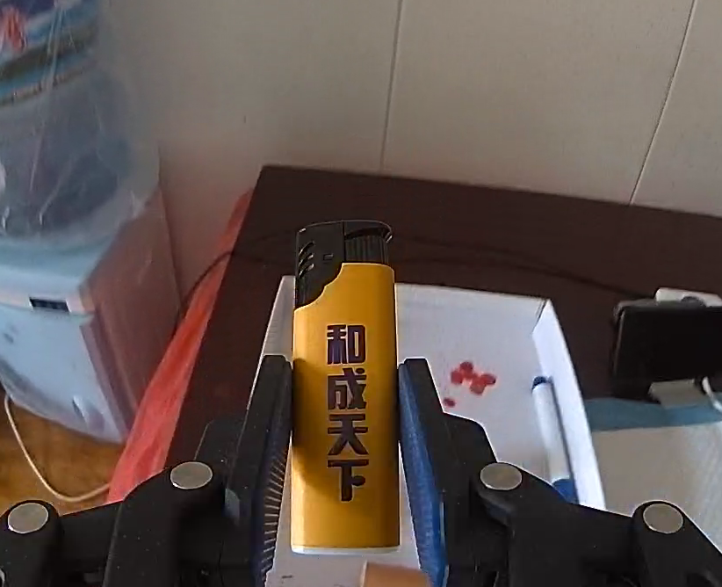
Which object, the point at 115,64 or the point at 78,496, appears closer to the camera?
the point at 115,64

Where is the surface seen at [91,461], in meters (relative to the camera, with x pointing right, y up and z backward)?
(-0.409, -0.267, -0.735)

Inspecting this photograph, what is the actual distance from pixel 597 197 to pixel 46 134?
0.732 meters

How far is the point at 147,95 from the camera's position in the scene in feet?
2.203

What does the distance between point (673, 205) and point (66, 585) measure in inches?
34.66

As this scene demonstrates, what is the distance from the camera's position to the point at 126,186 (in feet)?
1.957

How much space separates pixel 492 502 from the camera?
0.076 metres

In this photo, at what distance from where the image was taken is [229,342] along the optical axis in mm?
465

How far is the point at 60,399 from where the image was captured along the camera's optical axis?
0.690 metres

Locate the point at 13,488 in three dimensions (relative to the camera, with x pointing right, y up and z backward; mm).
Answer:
(-529, -314, -674)

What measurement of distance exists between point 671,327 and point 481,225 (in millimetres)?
266

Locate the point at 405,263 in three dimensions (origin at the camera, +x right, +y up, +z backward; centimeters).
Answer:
(4.6, 3.1, -56.5)

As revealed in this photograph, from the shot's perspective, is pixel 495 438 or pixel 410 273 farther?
pixel 410 273

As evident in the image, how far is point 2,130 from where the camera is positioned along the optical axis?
447 millimetres

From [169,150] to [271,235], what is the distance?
0.273 m

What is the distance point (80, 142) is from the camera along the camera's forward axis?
52.2cm

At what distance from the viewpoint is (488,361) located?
0.471m

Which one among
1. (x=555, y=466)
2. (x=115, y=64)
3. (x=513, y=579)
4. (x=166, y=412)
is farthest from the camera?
(x=115, y=64)

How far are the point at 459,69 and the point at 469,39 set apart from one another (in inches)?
1.64

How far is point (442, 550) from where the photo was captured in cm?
7.1

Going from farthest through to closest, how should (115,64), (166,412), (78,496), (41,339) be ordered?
(78,496), (41,339), (115,64), (166,412)

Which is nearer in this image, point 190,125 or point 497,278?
point 497,278

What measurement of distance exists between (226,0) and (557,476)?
2.056 ft
